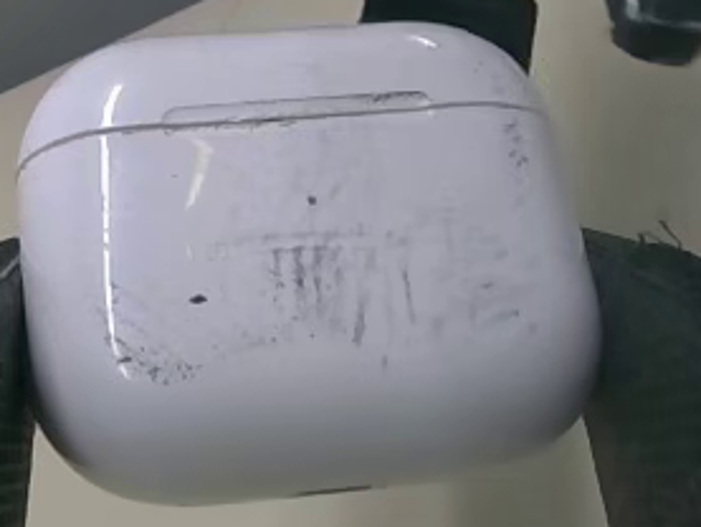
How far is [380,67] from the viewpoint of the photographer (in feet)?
0.310

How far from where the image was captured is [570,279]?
0.090m

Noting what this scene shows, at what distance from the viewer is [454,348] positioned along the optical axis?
0.280 ft

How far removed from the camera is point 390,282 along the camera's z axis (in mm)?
86

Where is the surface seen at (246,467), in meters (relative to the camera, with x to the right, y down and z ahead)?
(-0.009, 0.017, 0.084)

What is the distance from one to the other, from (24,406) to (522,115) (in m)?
0.053

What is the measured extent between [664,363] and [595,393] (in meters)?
0.014

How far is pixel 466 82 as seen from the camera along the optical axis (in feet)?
0.310

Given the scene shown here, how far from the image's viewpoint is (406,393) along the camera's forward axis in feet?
0.276

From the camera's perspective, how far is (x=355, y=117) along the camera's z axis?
92 mm

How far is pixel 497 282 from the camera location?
0.088 metres

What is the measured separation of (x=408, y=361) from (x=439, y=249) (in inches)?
0.40

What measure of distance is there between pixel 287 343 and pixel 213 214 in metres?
0.013

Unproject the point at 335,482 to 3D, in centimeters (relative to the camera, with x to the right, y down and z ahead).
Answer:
(-0.2, 1.9, 8.8)

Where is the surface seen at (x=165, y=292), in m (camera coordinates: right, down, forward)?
(-0.016, 0.002, 0.083)

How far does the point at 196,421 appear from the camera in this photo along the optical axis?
0.081m

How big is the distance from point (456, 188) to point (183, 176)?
0.024 meters

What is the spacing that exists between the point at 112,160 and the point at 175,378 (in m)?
0.021
